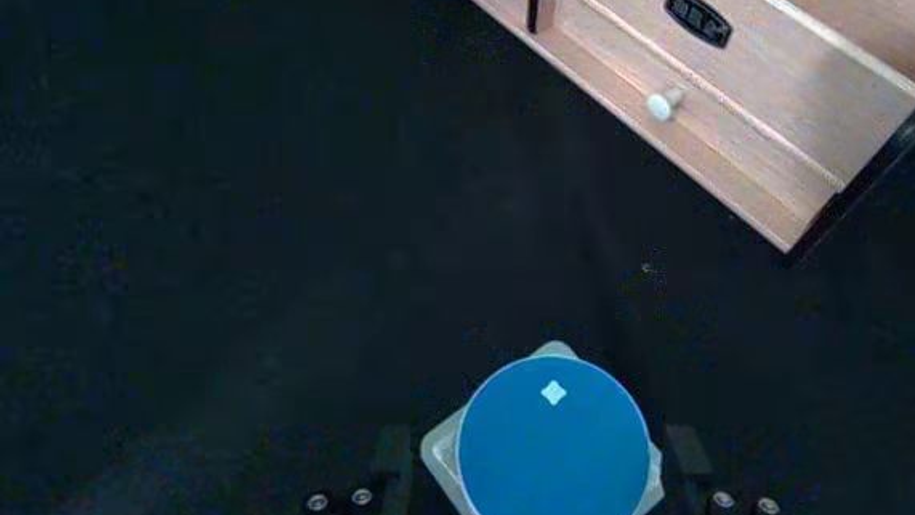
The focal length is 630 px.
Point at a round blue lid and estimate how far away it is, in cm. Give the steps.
Pixel: (553, 435)
Edge pixels: (457, 457), (648, 457)
Apparent size = 648 − 457 = 191 px
True size ≈ 5.2 cm
Distance from the camera = focal length × true size / apparent size = 630 × 5.2 / 191 = 17.2 cm
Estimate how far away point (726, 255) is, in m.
0.266
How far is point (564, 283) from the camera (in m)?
0.258
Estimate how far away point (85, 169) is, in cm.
27.7
